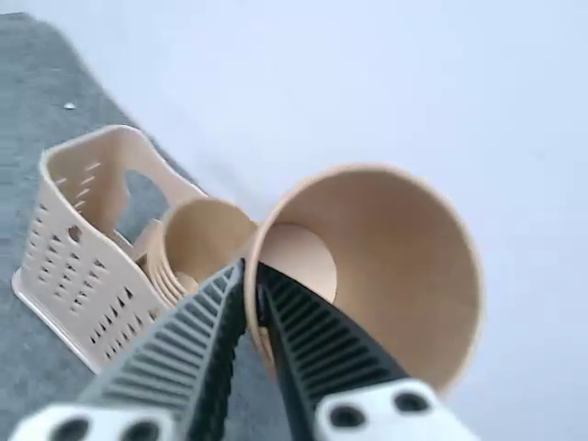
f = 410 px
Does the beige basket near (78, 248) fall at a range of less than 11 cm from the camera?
nope

